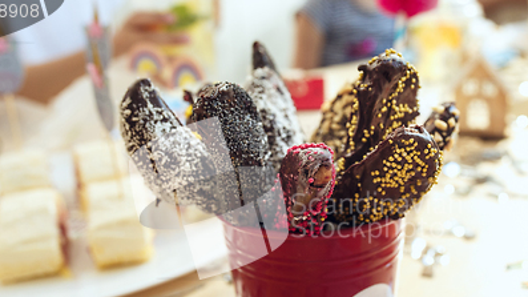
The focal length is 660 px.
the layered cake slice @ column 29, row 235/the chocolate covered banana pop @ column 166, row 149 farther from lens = The layered cake slice
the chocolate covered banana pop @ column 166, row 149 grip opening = 0.043 meters
